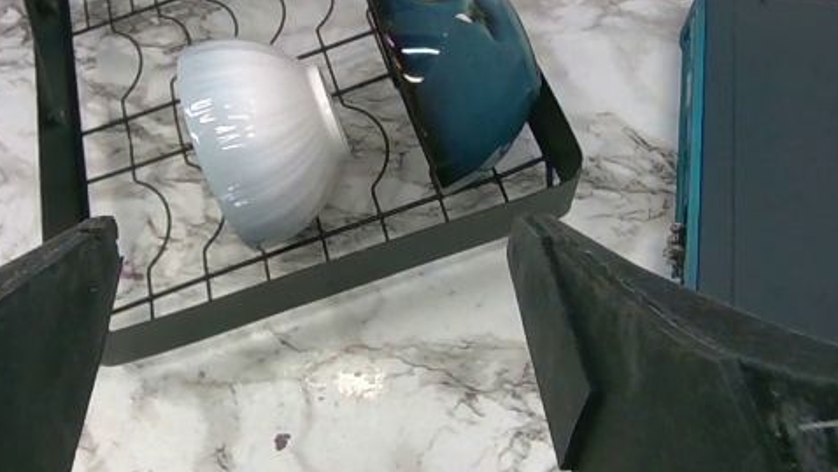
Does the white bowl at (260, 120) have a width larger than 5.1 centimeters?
yes
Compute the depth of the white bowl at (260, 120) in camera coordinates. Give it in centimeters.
Around 32.9 centimeters.
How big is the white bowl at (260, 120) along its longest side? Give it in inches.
4.1 inches, roughly.
